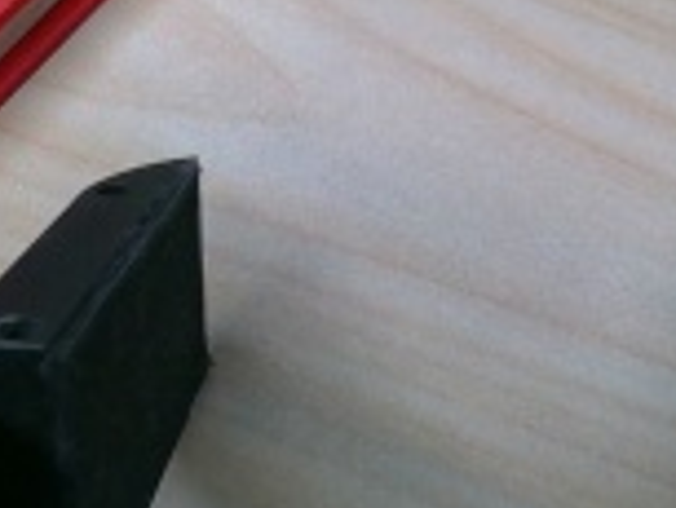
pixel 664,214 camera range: 112 millimeters
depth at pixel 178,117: 122 millimeters
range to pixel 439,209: 114 millimeters
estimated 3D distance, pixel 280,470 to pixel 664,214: 53 millimeters
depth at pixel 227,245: 114 millimeters
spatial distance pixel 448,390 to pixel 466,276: 14 millimeters
